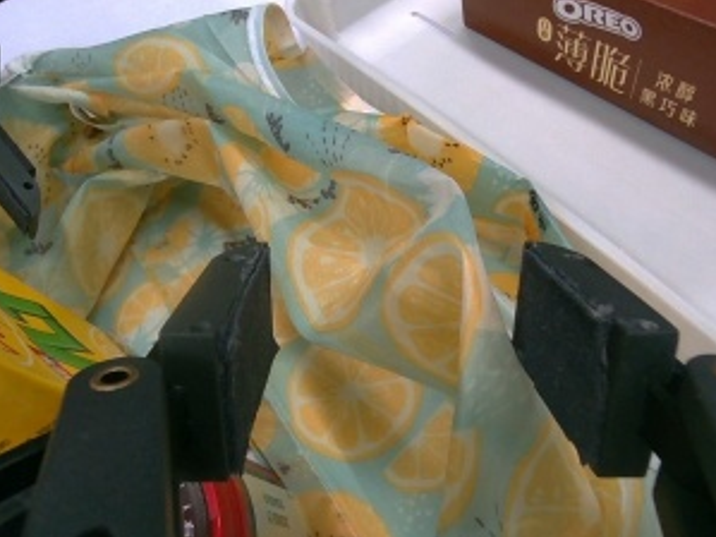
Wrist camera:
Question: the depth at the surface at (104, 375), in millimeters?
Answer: Approx. 68mm.

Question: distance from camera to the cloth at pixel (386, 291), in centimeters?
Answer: Approx. 12.9cm.

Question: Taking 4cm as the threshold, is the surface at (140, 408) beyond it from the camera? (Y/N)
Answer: Y.

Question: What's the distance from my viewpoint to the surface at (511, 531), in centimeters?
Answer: Approx. 10.9cm.

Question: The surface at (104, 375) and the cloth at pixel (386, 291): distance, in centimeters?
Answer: Approx. 7.4cm.

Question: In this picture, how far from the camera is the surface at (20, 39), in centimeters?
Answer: Approx. 38.6cm.

